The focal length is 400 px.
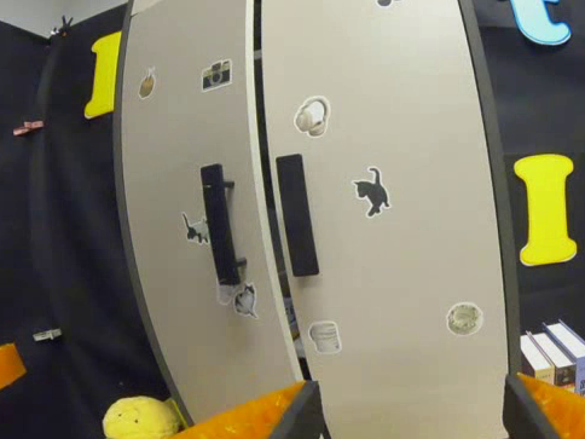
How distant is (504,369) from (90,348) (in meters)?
1.014

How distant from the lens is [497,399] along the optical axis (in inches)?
16.45

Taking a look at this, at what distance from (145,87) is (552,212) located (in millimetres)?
911

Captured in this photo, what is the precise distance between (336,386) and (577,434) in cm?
41.8

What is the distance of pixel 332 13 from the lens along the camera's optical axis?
416mm

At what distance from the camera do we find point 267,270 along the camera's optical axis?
42.4 cm

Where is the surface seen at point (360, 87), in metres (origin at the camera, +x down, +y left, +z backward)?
(-0.171, -0.072, -0.414)

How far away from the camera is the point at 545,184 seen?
0.782 metres

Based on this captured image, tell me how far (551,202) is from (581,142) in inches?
8.10

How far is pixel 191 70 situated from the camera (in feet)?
1.509

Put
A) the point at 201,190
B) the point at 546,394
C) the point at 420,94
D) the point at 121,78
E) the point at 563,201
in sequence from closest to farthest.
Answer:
the point at 546,394 → the point at 420,94 → the point at 201,190 → the point at 121,78 → the point at 563,201

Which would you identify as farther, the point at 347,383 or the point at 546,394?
the point at 347,383

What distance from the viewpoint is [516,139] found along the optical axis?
31.32 inches

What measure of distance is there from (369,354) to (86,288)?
853 millimetres

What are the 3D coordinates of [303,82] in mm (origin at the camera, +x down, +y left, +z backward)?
(-179, -6, -427)

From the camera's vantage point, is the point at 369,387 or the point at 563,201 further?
the point at 563,201

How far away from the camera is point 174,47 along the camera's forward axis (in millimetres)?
476

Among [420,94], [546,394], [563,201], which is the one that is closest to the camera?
[546,394]

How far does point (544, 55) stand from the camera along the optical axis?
764 mm

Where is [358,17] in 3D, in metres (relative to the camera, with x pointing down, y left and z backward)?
(-0.279, -0.064, -0.410)

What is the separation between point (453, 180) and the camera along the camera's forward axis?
40.7 cm

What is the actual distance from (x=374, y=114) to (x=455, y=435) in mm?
500
